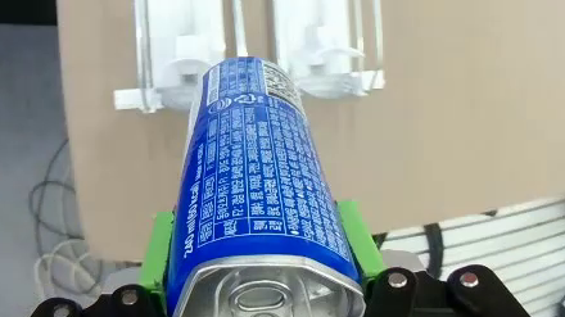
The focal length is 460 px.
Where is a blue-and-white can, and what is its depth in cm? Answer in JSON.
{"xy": [266, 297], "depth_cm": 11.3}
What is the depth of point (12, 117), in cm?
129.7
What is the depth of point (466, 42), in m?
0.44
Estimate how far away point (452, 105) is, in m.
0.45
